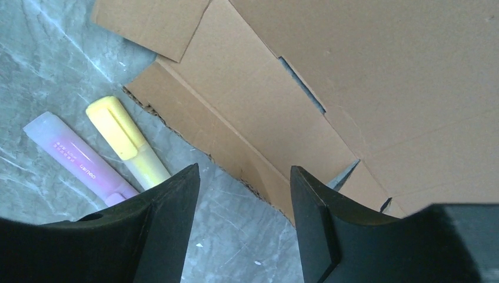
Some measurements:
If you cut the picture in two and binned the half without the purple highlighter at (47, 130), which half, left or right, did you bin? Answer in JSON. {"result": "right"}
Would shifting the gripper to the left, as the camera sees it, shrink its sideways misalignment with the purple highlighter at (47, 130)? Answer in JSON. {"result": "yes"}
For a person standing where the camera is and facing the same way, which hand, right or left, is farther from the yellow highlighter at (108, 115)? Answer in JSON. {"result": "right"}
